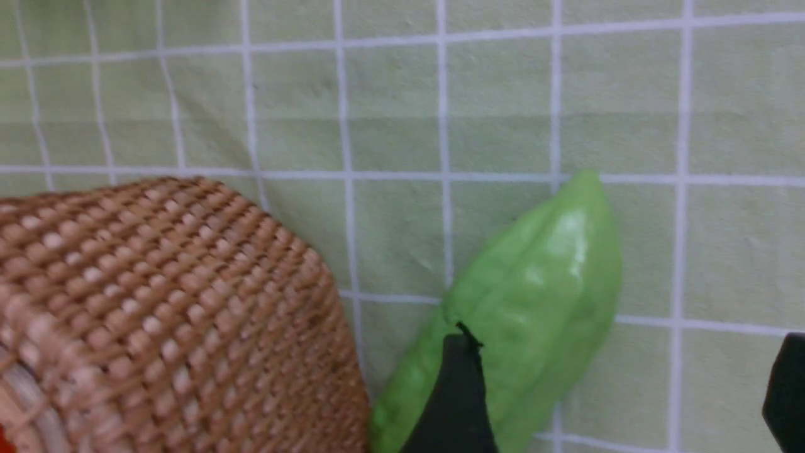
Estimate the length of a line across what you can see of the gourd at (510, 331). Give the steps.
Actual span ~ 4.9 cm
Opposite edges: (449, 289), (579, 379)
Span in pixels = sqrt((579 - 449)**2 + (379 - 289)**2) = 158 px
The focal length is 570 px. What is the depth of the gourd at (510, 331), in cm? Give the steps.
Distance = focal length * actual span / span in pixels = 570 * 4.9 / 158 = 17.7 cm
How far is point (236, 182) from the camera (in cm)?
23.7
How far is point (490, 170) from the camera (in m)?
0.202
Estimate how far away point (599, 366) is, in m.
0.202
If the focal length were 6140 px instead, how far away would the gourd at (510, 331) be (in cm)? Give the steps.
Distance = focal length * actual span / span in pixels = 6140 * 4.9 / 158 = 190.4 cm
